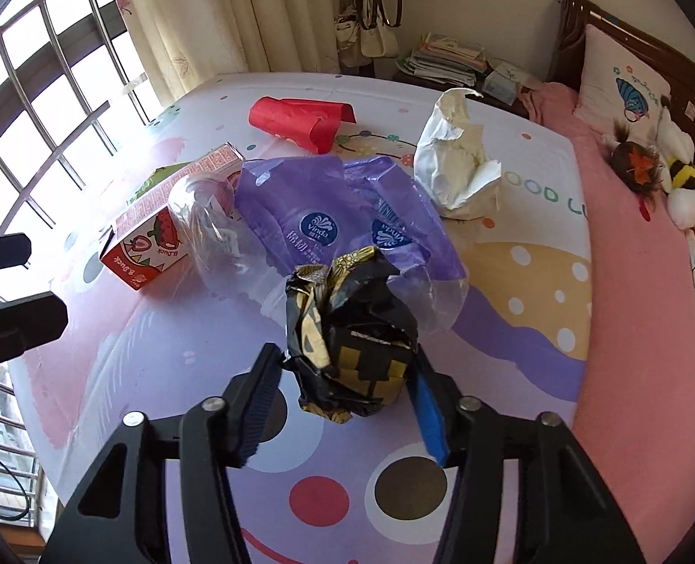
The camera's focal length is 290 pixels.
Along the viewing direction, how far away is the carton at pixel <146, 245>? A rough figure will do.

175 millimeters

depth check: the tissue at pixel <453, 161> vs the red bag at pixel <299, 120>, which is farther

The red bag

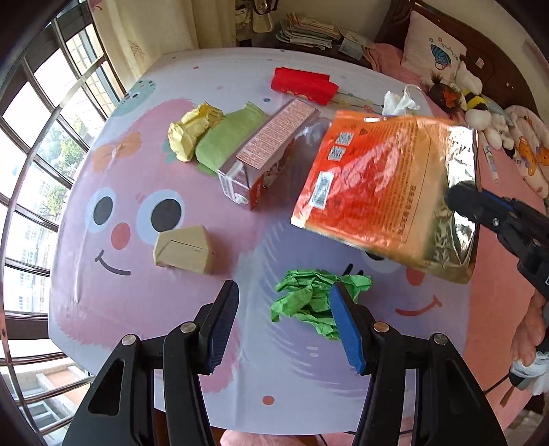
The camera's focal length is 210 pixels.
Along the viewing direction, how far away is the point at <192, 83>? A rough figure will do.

288 millimeters

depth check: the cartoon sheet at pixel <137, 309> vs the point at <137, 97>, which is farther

The point at <137, 97>

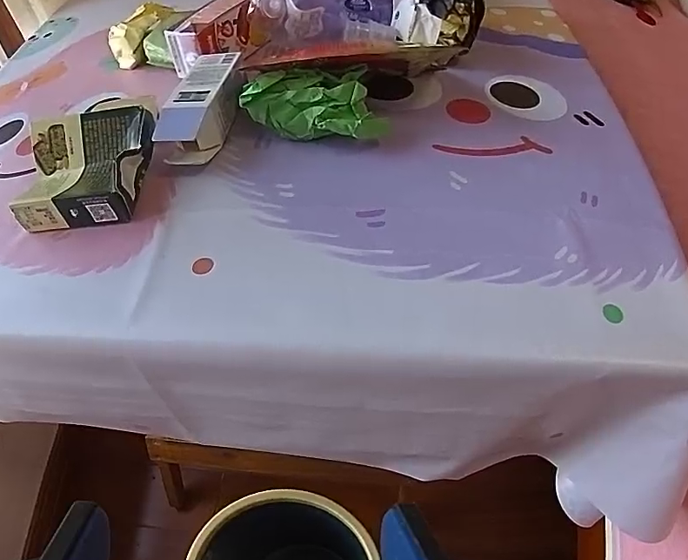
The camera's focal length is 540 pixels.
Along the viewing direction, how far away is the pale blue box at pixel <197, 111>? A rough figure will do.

354 millimeters

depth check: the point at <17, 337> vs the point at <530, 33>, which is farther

The point at <530, 33>

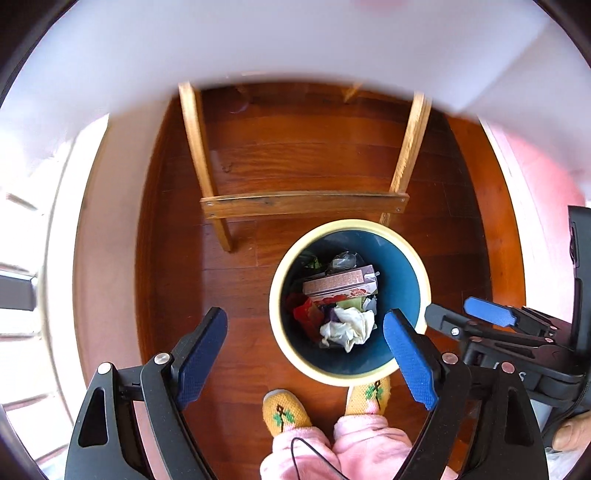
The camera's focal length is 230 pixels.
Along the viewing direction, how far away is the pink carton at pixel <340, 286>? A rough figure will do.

434 millimeters

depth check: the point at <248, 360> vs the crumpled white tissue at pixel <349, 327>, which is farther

The point at <248, 360>

